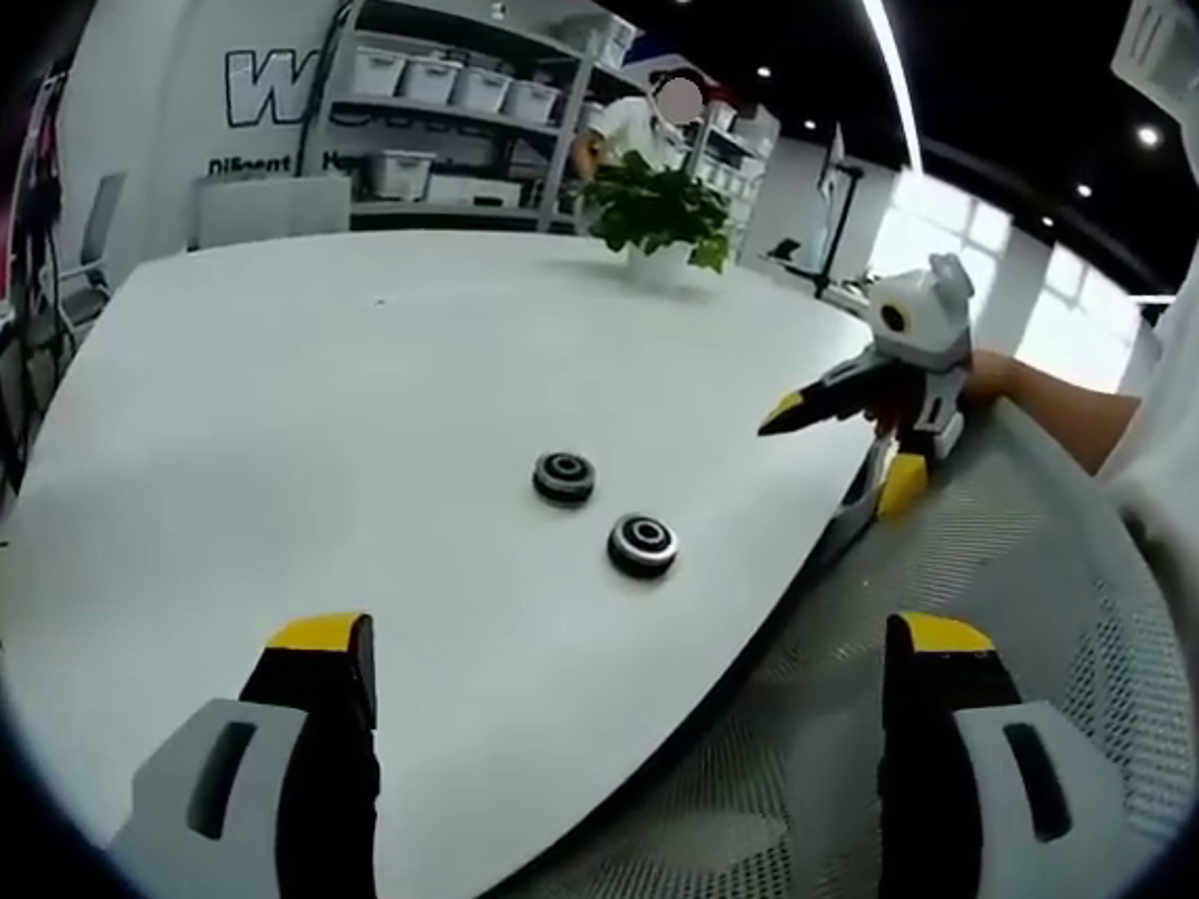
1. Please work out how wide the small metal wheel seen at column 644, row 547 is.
About 4.1 centimeters across.
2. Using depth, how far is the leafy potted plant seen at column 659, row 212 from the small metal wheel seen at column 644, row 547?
My estimate is 82.7 centimeters.
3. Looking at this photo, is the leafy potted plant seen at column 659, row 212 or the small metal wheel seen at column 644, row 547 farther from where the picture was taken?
The leafy potted plant lies farther out.
